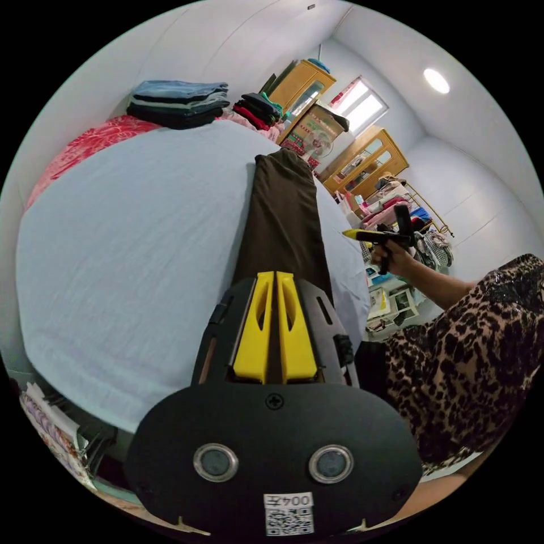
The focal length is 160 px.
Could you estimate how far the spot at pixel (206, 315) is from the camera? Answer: Depth: 219 millimetres.
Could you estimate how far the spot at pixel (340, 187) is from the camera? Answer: Depth: 2832 millimetres.
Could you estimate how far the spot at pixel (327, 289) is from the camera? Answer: Depth: 387 millimetres.
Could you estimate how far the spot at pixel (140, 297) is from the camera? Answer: Depth: 171 millimetres.
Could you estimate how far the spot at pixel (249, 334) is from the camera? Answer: Depth: 76 millimetres.
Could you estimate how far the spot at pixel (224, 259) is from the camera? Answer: Depth: 280 millimetres.
